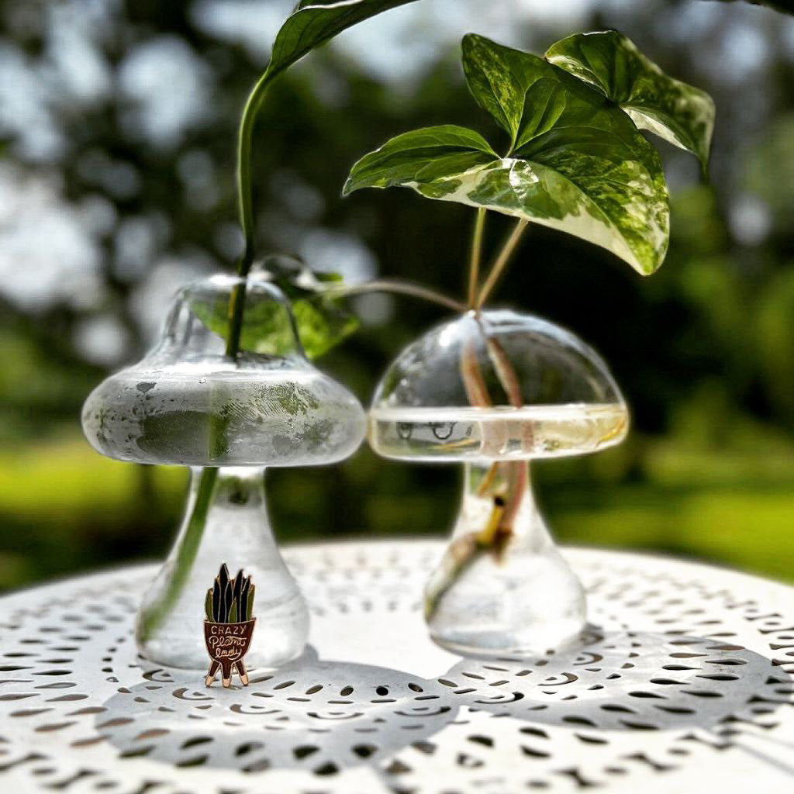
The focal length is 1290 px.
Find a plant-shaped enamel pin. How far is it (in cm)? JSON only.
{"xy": [228, 625], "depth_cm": 30.8}
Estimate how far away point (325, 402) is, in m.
0.314
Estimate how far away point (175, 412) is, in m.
0.298
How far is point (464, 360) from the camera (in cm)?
34.6
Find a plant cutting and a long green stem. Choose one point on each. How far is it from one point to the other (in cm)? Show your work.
Plant cutting: pixel (526, 355), depth ≈ 34.7 cm
Long green stem: pixel (232, 352), depth ≈ 33.0 cm
Offset in the image plane ≈ 7.7 cm
Depth offset = 34.7 - 33.0 = 1.7 cm
Total distance = √(offset in the image plane² + depth offset²) = √(7.7² + 1.7²) = 7.9 cm
